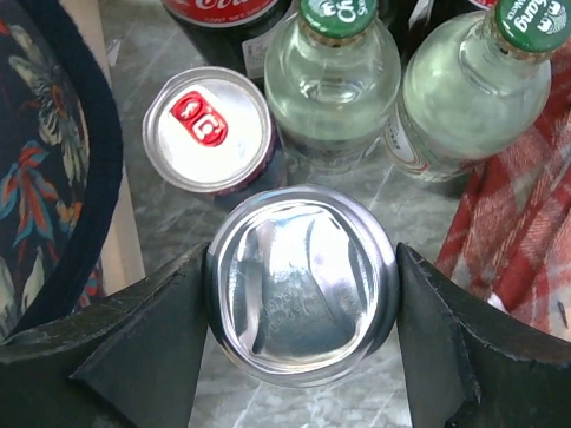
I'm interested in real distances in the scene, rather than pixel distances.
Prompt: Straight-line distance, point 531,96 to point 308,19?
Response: Around 10.0 centimetres

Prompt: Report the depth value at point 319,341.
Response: Around 12.2 centimetres

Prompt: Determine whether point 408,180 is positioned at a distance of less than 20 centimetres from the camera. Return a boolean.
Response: False

